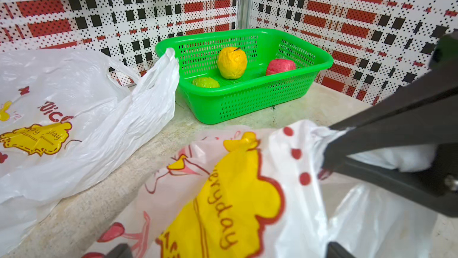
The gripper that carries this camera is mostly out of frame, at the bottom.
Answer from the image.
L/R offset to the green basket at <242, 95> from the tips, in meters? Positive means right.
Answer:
0.032
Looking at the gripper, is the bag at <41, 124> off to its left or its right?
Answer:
left
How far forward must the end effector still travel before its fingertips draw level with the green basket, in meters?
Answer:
0.320
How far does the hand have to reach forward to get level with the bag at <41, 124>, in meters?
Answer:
0.220
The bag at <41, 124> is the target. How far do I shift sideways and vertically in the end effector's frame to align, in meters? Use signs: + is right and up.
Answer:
(-0.281, -0.031)
